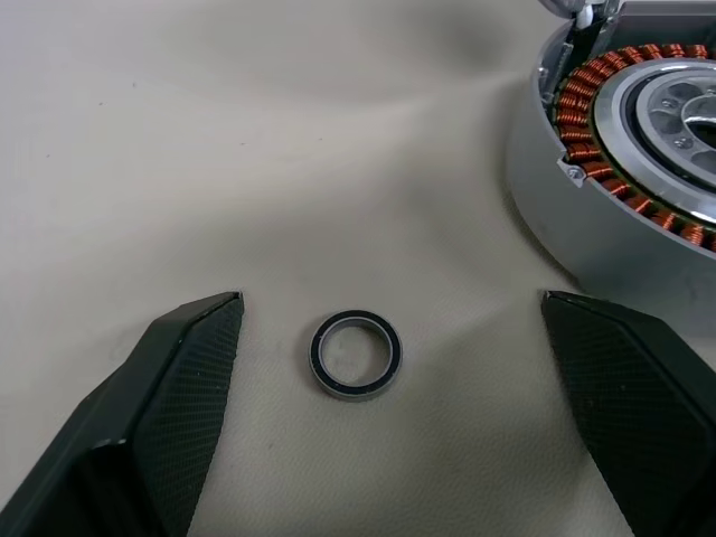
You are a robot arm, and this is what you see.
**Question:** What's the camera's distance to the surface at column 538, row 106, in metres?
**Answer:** The camera is 0.099 m from the surface at column 538, row 106.

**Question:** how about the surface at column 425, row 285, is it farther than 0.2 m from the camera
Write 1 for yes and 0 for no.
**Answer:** 0

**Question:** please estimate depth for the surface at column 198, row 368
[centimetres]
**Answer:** I'd say 7.4 cm.

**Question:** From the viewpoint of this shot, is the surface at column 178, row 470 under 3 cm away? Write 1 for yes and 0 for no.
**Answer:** 0

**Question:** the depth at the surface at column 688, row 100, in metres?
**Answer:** Its depth is about 0.105 m.

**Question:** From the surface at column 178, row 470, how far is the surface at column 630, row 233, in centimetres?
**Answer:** I'd say 9.1 cm.

